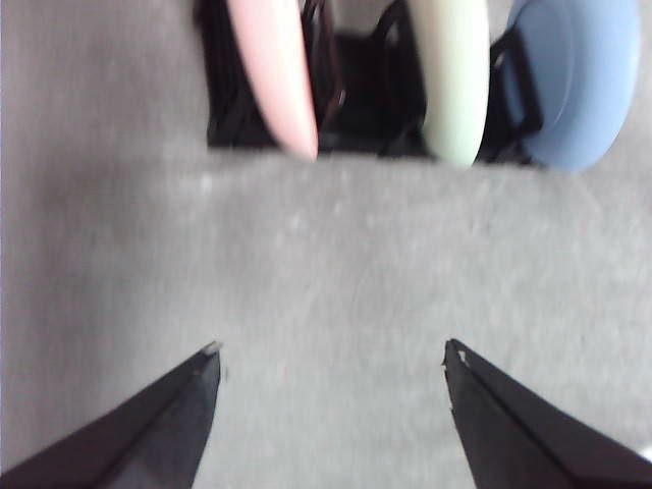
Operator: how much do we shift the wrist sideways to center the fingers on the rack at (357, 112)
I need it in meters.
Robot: right 0.020 m
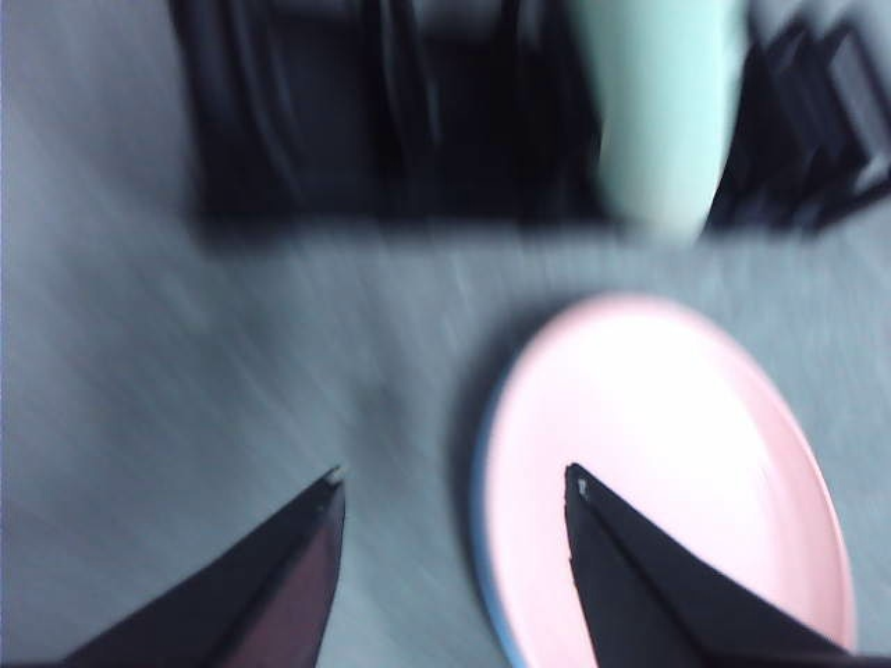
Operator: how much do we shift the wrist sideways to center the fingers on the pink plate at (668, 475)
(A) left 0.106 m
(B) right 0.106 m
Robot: (B)
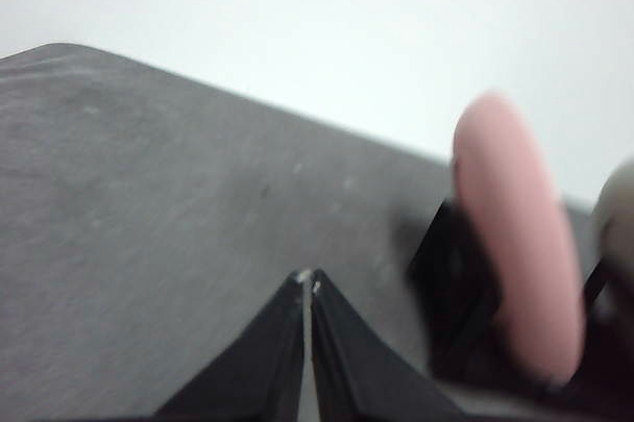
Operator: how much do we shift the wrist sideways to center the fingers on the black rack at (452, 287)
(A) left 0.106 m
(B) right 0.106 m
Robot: (B)
